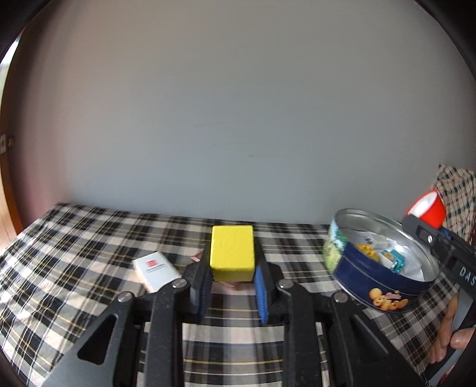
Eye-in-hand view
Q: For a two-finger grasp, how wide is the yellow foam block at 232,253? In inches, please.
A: about 1.0 inches
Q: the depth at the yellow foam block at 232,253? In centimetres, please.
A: about 10.0 centimetres
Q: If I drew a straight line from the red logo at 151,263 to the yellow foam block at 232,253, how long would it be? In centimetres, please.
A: about 15.5 centimetres
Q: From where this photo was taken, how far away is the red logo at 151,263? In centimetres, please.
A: about 20.6 centimetres
